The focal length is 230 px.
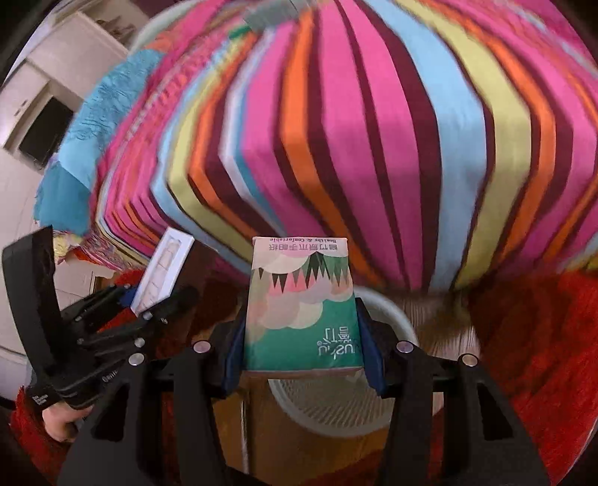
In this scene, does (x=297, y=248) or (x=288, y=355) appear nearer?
(x=288, y=355)

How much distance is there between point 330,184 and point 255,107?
8.7 centimetres

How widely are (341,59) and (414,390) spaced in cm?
19.7

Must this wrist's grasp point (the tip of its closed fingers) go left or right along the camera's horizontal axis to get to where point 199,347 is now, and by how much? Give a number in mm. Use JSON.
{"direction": "left", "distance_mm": 40}

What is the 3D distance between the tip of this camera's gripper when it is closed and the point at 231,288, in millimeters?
450

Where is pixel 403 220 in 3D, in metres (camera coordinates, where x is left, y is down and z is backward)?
(-0.072, -0.017, -0.153)

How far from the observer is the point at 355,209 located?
0.15 m

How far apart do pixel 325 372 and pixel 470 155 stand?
133mm

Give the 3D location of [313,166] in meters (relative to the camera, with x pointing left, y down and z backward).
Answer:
(-0.006, -0.048, -0.135)

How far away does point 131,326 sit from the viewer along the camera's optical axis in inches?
4.14

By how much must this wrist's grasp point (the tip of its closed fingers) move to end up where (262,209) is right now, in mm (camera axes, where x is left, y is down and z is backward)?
(33, -65, -49)

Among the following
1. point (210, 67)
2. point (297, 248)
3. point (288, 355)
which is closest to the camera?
point (288, 355)

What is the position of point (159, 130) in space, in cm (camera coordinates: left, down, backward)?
(20.5, -16.2, -24.8)

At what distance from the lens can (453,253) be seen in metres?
0.17

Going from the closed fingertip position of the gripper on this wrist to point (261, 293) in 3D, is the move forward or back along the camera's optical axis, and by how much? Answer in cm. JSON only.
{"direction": "back", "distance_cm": 3.2}

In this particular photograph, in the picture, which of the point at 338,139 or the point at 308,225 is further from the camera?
the point at 308,225

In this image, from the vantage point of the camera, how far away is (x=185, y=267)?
0.15m

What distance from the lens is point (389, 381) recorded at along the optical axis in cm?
6.1

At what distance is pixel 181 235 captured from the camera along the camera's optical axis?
0.16m

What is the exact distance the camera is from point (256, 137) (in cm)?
14.5

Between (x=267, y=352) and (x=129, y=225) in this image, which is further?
(x=129, y=225)

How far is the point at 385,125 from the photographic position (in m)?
0.11

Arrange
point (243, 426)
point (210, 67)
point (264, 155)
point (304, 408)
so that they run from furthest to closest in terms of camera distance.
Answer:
point (243, 426) → point (304, 408) → point (210, 67) → point (264, 155)

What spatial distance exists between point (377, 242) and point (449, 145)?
0.10 metres

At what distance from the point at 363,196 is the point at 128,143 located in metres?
0.48

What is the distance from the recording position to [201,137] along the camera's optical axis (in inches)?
7.01

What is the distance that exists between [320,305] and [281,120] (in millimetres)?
119
